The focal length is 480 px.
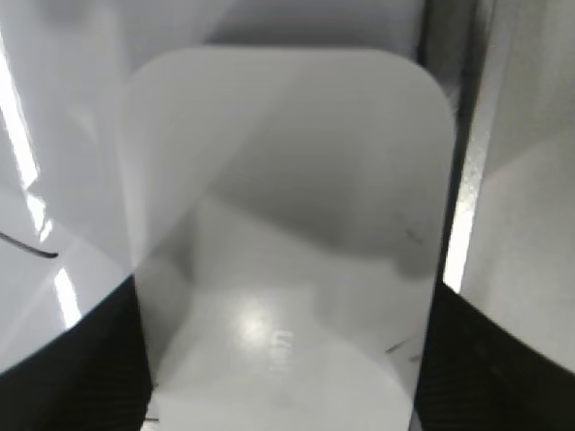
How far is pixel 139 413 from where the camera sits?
103 millimetres

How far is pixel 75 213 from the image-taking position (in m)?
0.13

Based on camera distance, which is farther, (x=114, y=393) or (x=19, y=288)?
(x=19, y=288)

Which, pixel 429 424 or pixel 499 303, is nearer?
pixel 429 424

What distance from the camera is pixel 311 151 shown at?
8.5 centimetres

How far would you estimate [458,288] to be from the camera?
0.473 feet

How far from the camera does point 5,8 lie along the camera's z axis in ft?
0.34

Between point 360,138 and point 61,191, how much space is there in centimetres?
8.4

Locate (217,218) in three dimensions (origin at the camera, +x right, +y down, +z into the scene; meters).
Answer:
(-0.013, 0.001, 0.091)

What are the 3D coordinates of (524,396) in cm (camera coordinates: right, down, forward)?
(3.3, 2.5, 6.8)

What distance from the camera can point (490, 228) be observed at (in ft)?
0.44

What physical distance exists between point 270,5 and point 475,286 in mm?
100

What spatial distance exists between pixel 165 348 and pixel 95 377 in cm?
2.5

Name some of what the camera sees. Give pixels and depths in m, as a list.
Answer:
- white eraser (283, 226): 0.091 m

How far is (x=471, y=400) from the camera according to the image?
8.1cm

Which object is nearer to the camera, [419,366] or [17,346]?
[419,366]

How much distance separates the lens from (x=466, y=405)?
0.08 m

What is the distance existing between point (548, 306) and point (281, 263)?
0.10 metres
